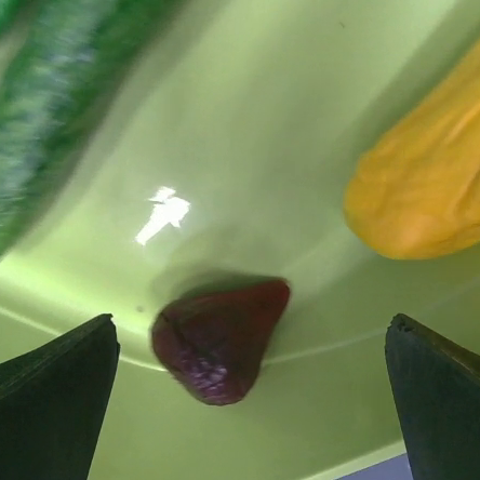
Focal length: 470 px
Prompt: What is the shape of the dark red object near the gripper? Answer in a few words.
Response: Roughly triangular, with rounded corners

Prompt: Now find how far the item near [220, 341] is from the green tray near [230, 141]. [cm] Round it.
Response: 8 cm

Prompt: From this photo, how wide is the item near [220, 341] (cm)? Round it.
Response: 5 cm

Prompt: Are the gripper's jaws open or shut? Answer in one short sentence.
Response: The gripper's jaws are open.

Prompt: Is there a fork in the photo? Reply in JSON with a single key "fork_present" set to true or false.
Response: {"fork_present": false}

